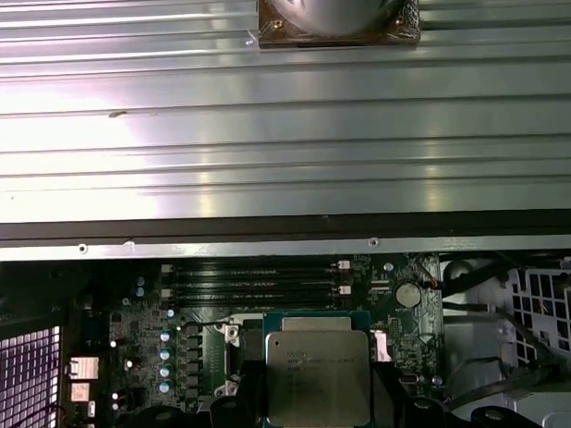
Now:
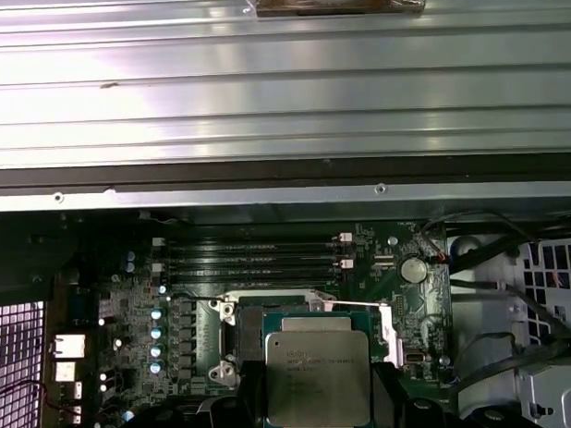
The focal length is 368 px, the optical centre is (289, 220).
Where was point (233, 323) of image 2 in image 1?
[237, 344]
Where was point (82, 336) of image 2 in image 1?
[96, 359]
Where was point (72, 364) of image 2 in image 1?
[86, 385]
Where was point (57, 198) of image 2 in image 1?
[82, 249]
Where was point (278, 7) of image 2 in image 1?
[280, 40]
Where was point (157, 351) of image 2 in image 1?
[166, 371]
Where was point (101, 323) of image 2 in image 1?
[112, 344]
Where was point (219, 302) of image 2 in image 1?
[224, 325]
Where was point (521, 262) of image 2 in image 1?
[510, 287]
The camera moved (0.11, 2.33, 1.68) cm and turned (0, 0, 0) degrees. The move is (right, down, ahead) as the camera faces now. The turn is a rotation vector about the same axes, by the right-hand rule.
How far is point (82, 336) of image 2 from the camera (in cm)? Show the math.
In image 1: (96, 359)
Lens distortion: small
Corrected for the turn = (96, 359) rotated by (0, 0, 0) degrees = (96, 359)
Shift in y = 359 - 336 = 23 px
Pixels from centre = 359 - 220 = 139 px
Depth = (focal length × move down - pixels from centre × move ahead) / shift = (368 × 2.33 - 139 × 1.68) / 23 = (857.44 - 233.52) / 23 = 623.92 / 23 = 27.1 cm
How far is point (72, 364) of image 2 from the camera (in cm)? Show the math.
In image 1: (86, 385)
Lens distortion: small
Corrected for the turn = (86, 385) rotated by (0, 0, 0) degrees = (86, 385)
Shift in y = 385 - 364 = 21 px
Pixels from centre = 385 - 220 = 165 px
Depth = (focal length × move down - pixels from centre × move ahead) / shift = (368 × 2.33 - 165 × 1.68) / 21 = (857.44 - 277.2) / 21 = 580.24 / 21 = 27.6 cm
